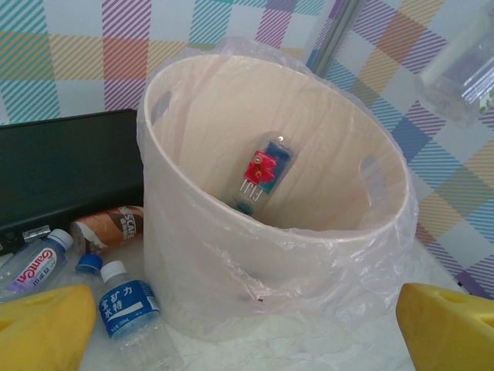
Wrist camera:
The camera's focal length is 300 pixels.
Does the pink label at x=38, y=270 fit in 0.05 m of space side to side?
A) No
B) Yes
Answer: B
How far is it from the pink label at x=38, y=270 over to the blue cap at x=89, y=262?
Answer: 0.06 m.
